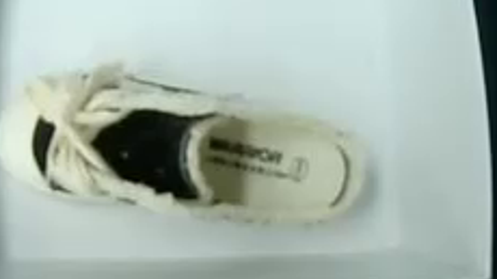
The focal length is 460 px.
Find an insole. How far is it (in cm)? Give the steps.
Location: (266, 165)
Edges: (273, 122), (273, 208)
Span in pixels = 208 − 122 = 86 px
True span ≈ 6.0 cm
Distance from the camera = focal length × true span ÷ span in pixels = 460 × 6.0 ÷ 86 = 32.1 cm
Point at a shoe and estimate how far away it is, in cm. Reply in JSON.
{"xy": [109, 135], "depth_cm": 27.6}
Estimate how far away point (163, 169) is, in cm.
27.3
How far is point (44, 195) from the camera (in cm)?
33.7
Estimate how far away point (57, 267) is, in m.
0.307
